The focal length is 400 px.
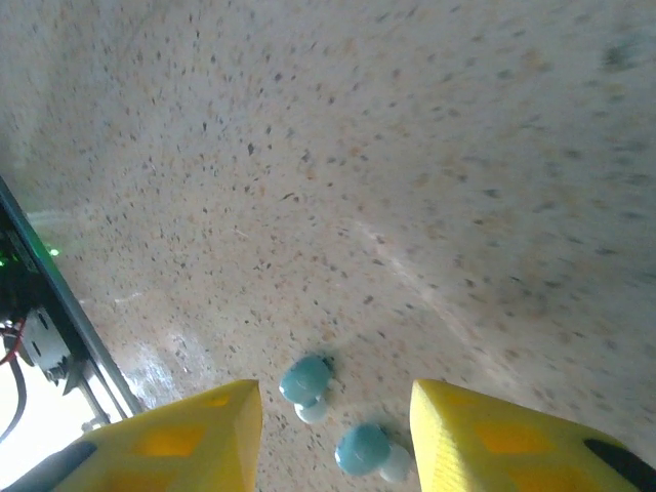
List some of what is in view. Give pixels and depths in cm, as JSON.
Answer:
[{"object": "metal frame rail", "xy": [51, 308], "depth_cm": 29.8}]

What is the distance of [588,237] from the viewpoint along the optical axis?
9.8 centimetres

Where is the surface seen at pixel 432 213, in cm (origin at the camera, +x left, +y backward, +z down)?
(-3.0, -11.9, -1.1)

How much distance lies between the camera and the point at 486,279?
114mm

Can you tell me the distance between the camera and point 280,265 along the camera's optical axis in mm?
159

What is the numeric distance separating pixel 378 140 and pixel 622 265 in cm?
7.3

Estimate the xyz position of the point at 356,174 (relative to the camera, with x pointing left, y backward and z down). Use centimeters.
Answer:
(-0.9, -13.1, -2.5)

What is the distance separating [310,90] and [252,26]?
0.035 meters

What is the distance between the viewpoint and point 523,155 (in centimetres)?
10.2

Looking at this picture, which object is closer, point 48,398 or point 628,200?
point 628,200

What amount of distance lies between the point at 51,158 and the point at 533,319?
0.288 meters

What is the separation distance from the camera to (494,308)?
0.114m

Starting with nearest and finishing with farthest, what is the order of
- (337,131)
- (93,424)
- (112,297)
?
(337,131) → (112,297) → (93,424)

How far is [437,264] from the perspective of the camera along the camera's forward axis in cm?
12.2

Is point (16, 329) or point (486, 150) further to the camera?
point (16, 329)

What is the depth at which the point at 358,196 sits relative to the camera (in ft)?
0.435

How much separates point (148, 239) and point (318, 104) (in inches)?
5.00

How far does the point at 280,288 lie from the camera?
0.531 ft
